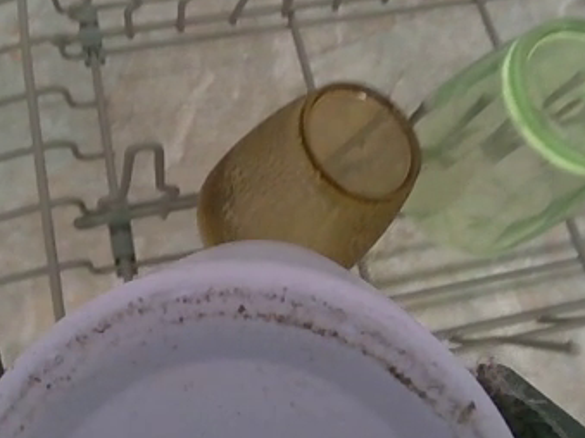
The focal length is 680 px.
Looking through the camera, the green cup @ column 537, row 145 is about 24.8 centimeters away.
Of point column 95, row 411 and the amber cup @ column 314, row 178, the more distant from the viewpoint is the amber cup @ column 314, row 178.
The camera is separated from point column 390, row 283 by 35.7 centimeters.
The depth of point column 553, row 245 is 37.9 centimeters.
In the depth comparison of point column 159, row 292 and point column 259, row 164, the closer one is point column 159, row 292.
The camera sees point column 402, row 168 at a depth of 24.7 centimeters.
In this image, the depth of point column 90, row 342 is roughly 7.2 centimeters.
